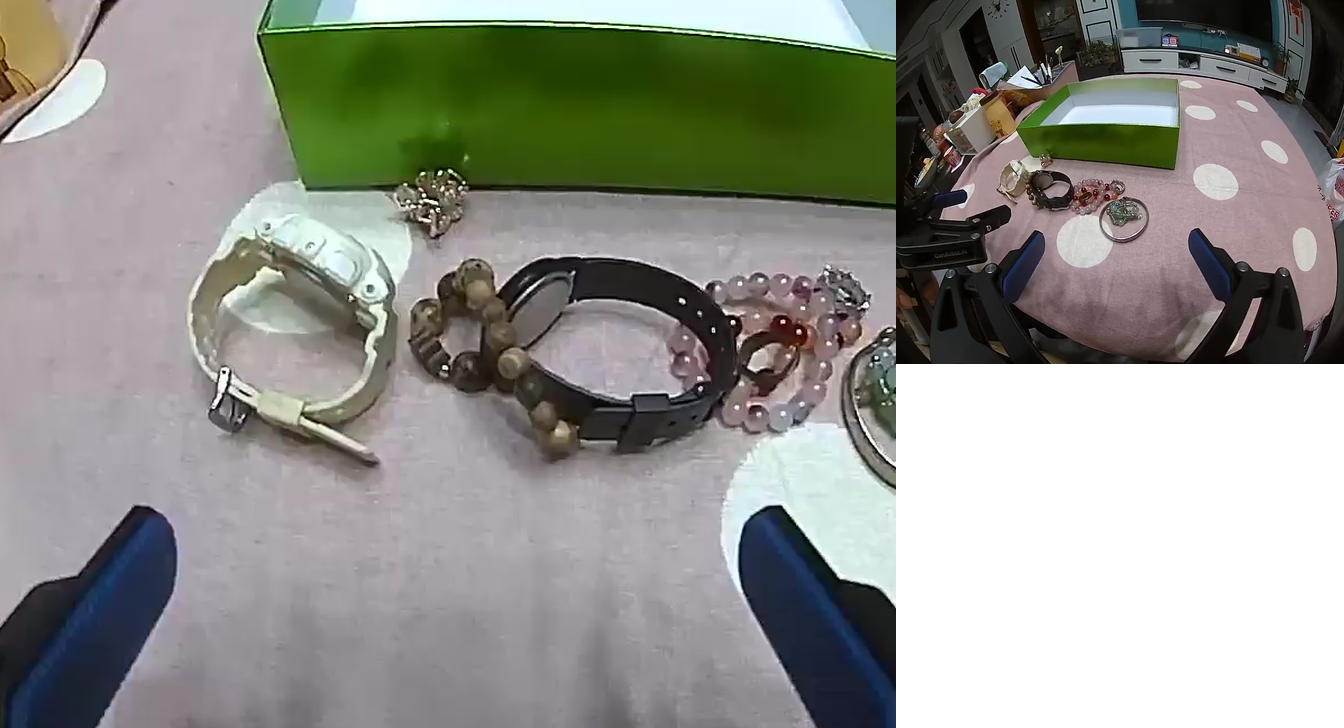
(1) Checking: how far is the green box at pixel column 634, row 117 from my camera right now in centimeters? Return JSON.
Solution: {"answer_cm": 21.1}
(2) what is distance of point column 219, row 313 to the camera
Report lengths in centimeters. Return JSON.
Solution: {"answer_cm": 22.8}
(3) Camera-to-point column 563, row 322 range in centimeters? Return JSON.
Solution: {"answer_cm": 22.0}
(4) Depth-wise, which is further back, point column 61, row 434 or point column 253, row 699? Return JSON.
Solution: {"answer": "point column 61, row 434"}
(5) Estimate the distance from the camera to point column 629, row 56. Report lengths in centimeters. Return JSON.
Solution: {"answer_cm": 18.8}
(6) Depth estimate for point column 793, row 255, please. Report lengths in centimeters. Return JSON.
Solution: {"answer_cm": 22.8}
